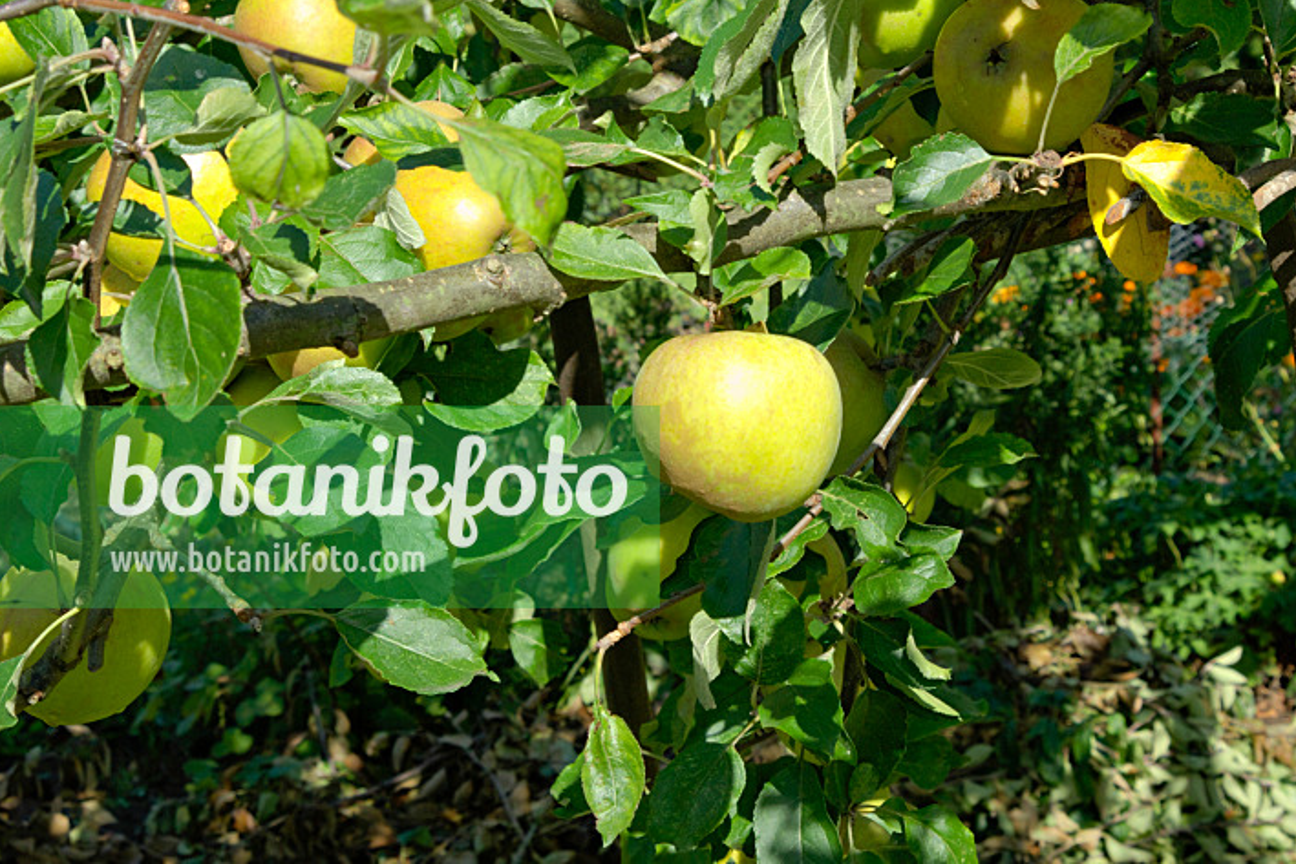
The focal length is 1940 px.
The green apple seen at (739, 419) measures 84 mm across.
